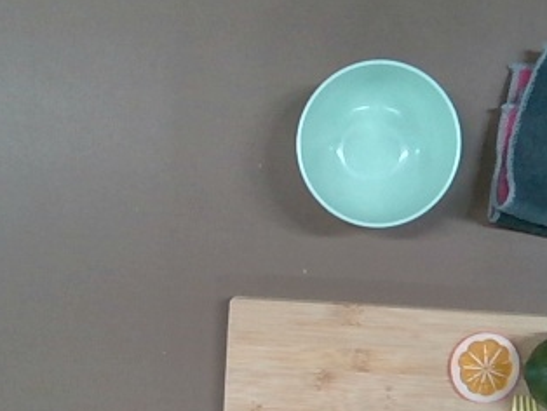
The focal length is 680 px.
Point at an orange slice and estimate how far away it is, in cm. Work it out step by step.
Pixel: (485, 370)
Opposite edges: (450, 367), (518, 367)
Size in the image = 518 - 450 = 68 px
True size: about 5.5 cm
Depth = focal length * true size / size in the image = 680 * 5.5 / 68 = 55.0 cm
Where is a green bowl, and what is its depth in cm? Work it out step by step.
Pixel: (380, 126)
Opposite edges: (378, 60), (378, 227)
Size in the image = 227 - 60 = 167 px
True size: about 12.2 cm
Depth = focal length * true size / size in the image = 680 * 12.2 / 167 = 49.7 cm
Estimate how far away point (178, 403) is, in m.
0.572
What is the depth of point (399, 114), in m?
0.517
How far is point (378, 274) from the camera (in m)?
0.556
